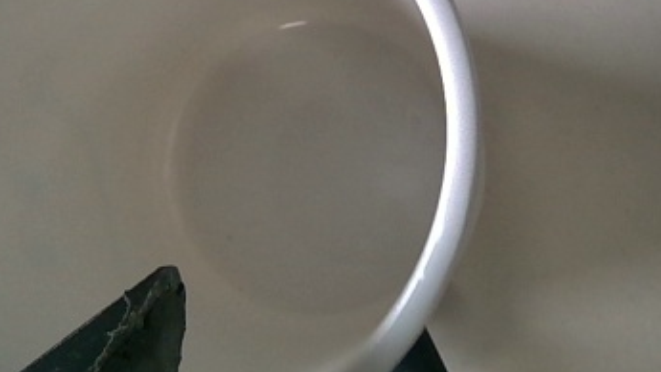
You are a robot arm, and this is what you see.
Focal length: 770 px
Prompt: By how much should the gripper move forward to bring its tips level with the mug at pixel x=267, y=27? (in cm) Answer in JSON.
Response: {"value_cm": 10.8}

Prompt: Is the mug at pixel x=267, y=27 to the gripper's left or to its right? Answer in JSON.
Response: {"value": "left"}

